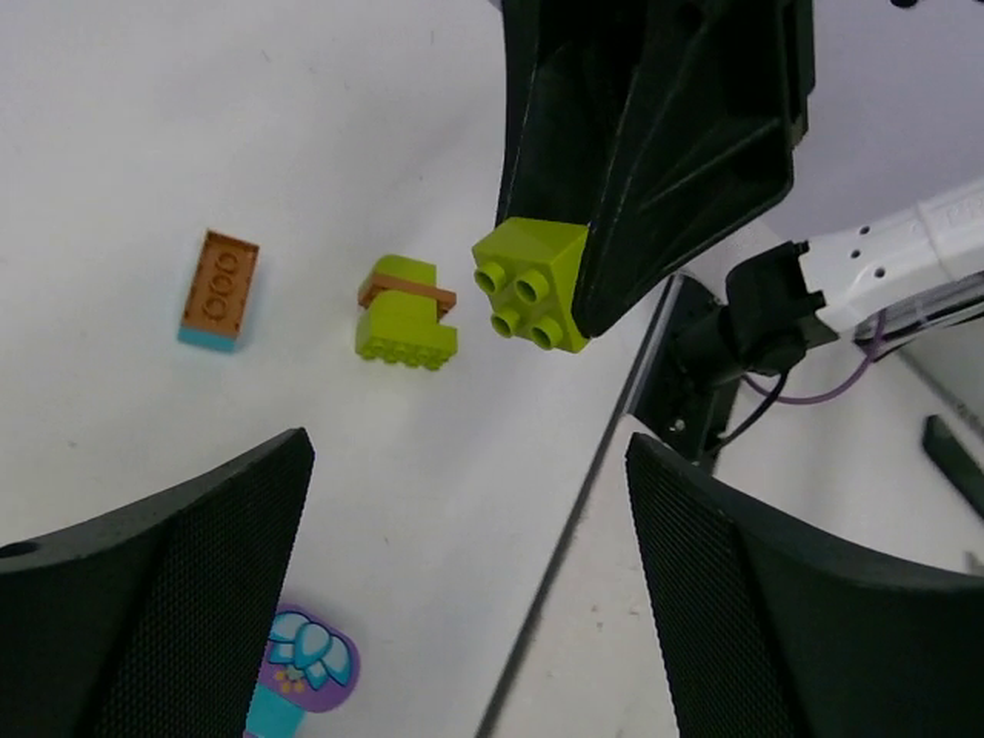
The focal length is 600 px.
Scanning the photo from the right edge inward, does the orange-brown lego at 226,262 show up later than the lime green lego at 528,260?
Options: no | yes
yes
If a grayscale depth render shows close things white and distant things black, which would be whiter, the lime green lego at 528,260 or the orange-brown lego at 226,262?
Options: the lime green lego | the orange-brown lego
the lime green lego
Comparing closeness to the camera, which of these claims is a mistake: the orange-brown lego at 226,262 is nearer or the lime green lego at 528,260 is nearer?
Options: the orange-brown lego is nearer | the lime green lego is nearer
the orange-brown lego is nearer
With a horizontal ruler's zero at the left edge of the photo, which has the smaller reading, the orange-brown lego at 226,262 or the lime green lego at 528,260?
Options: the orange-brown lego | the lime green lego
the orange-brown lego
